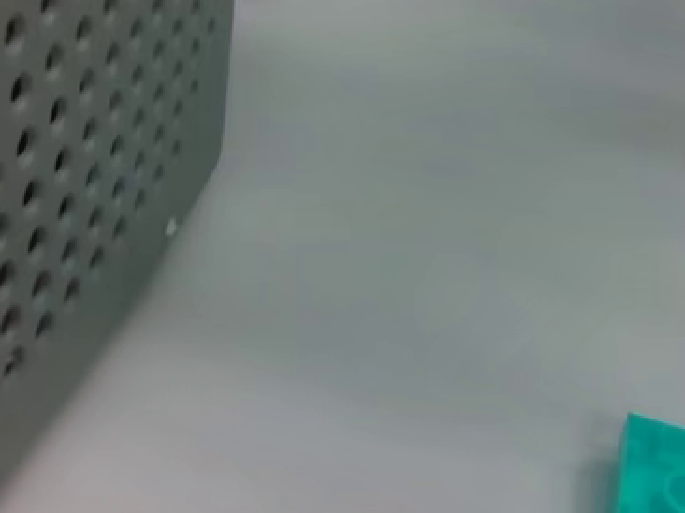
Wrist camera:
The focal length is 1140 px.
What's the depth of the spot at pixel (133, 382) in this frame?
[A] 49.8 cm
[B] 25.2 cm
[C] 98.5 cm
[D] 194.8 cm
B
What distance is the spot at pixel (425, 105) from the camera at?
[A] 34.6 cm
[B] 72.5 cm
A
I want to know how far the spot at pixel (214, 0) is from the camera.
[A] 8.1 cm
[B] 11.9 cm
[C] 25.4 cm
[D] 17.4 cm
C
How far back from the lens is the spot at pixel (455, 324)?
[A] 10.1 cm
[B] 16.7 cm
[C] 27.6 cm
C
